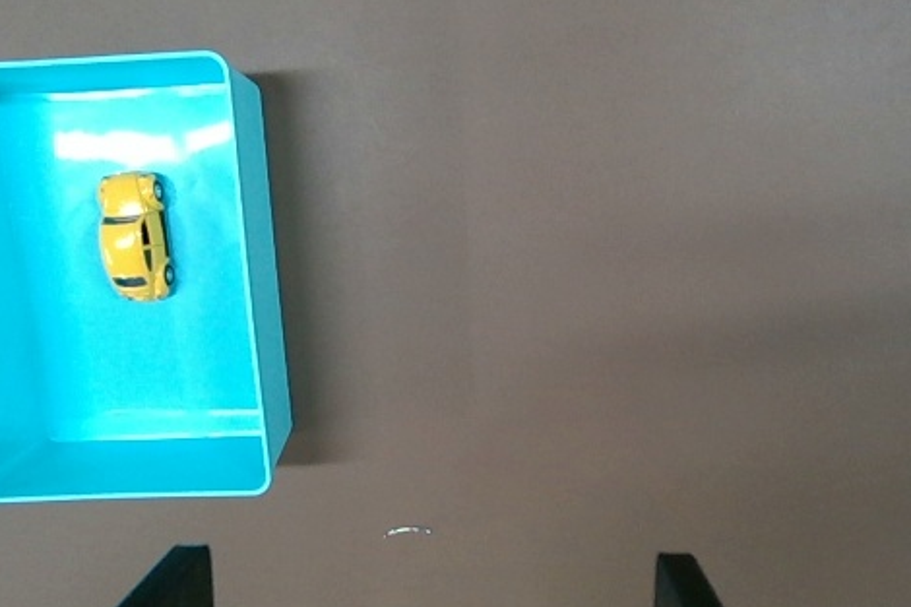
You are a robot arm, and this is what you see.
Prompt: Length of the yellow beetle car?
Response: 4.0 inches

Prompt: Where along the depth axis is the teal bin, counting from the camera?
Response: 25.9 inches

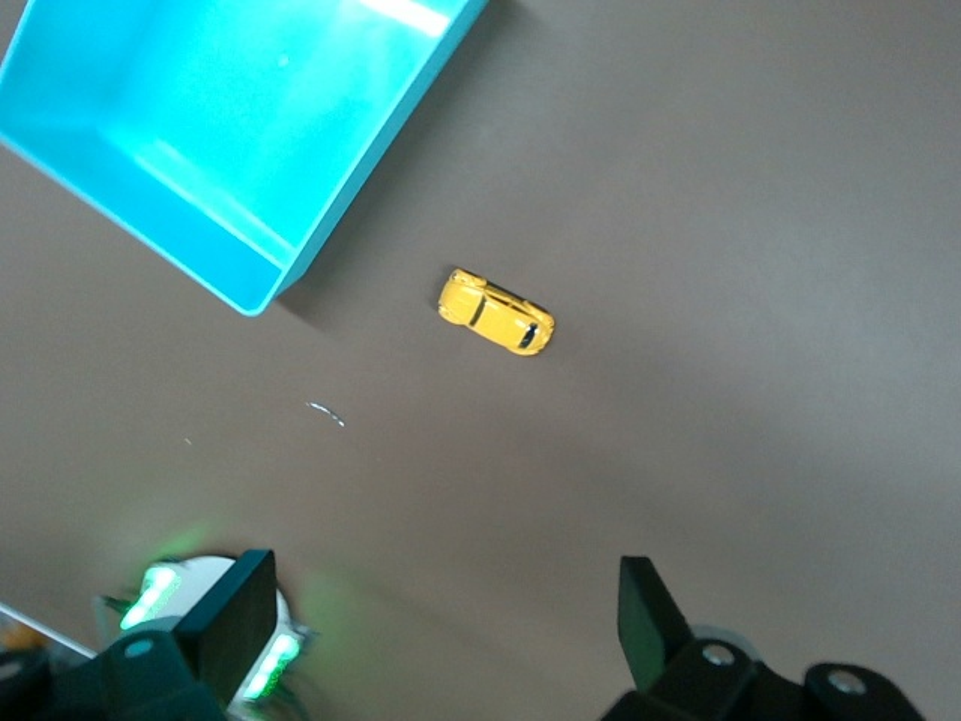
Prompt: Where along the depth axis is the teal bin, counting from the camera?
Response: 20.0 inches

